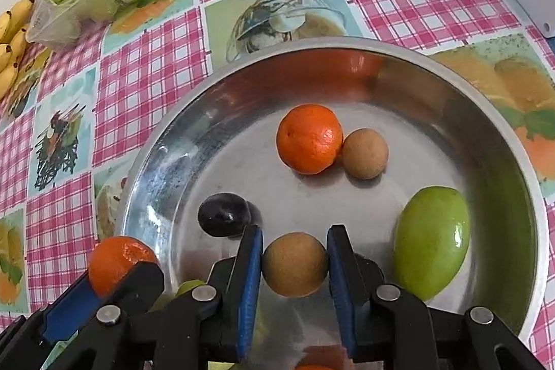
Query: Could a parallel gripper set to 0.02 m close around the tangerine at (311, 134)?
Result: No
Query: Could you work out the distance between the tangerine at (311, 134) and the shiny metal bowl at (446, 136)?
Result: As the crow flies, the tangerine at (311, 134) to the shiny metal bowl at (446, 136) is 0.077 m.
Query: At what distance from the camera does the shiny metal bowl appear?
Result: Along the camera's viewing axis, the shiny metal bowl is 0.159 m out.
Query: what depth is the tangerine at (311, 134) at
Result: The range from the camera to the tangerine at (311, 134) is 0.156 m.
